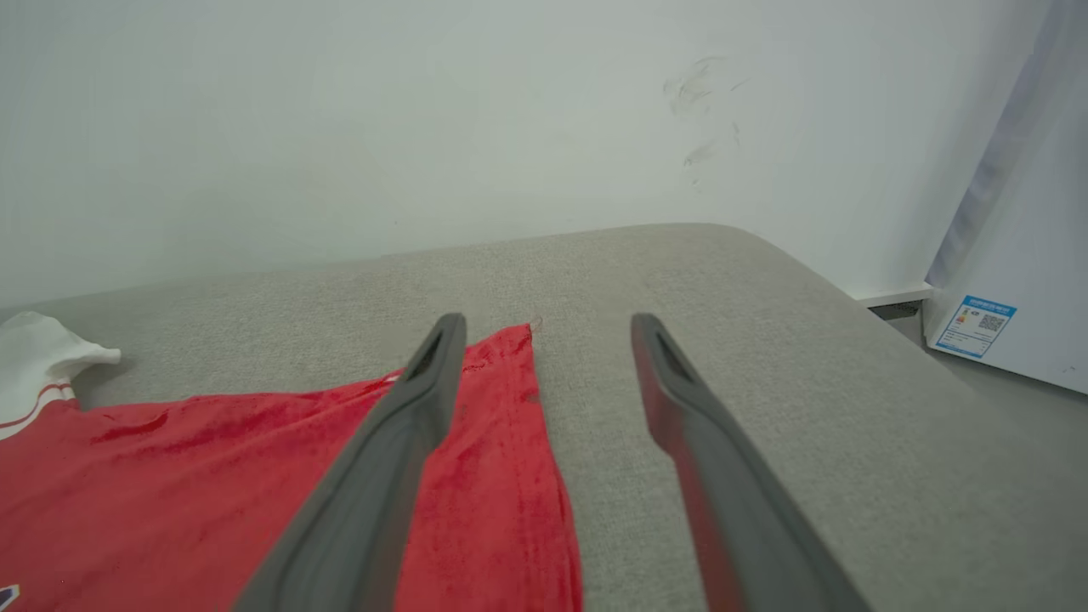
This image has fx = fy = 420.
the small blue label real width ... 7.6 cm
